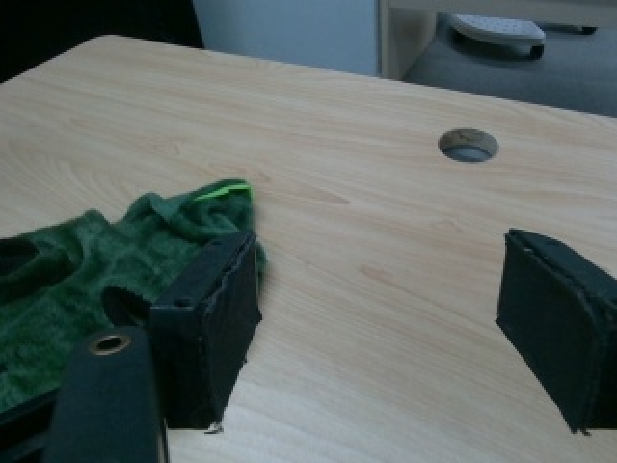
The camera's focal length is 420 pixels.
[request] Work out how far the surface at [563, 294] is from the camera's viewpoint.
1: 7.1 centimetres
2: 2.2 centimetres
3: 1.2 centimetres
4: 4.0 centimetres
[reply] 1
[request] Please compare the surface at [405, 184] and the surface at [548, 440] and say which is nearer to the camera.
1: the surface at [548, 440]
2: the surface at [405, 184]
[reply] 1
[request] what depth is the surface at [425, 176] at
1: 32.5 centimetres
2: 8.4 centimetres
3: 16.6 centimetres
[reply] 1
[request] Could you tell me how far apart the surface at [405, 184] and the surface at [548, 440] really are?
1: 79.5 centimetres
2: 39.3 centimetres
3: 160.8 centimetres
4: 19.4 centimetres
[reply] 4
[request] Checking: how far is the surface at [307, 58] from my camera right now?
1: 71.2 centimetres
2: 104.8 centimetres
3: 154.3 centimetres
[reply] 3
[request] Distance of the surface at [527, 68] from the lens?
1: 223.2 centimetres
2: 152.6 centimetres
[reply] 2
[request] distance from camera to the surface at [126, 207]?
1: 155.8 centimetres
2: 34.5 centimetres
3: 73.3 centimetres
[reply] 2
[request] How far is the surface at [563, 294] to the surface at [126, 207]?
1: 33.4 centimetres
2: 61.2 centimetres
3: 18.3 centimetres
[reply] 1
